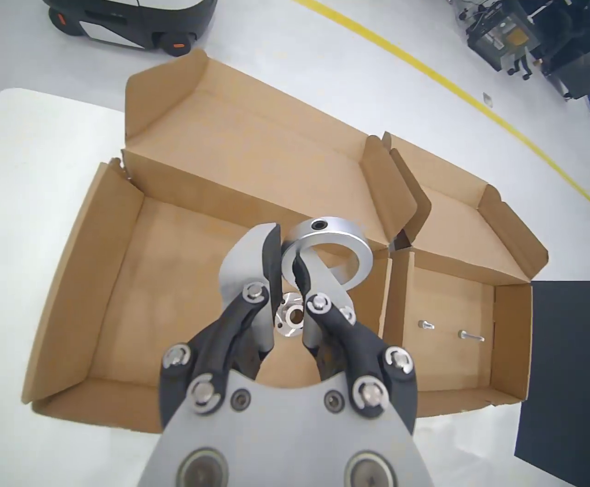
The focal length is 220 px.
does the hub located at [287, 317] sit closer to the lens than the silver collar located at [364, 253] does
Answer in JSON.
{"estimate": false}

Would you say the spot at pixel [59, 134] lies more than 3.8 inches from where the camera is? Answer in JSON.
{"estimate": true}

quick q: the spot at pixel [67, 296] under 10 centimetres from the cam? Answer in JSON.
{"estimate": false}

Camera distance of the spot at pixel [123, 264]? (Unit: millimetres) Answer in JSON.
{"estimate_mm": 235}

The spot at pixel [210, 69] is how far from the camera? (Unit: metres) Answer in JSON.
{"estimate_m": 0.341}

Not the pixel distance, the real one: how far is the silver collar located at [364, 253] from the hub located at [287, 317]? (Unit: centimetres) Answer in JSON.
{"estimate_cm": 17.0}

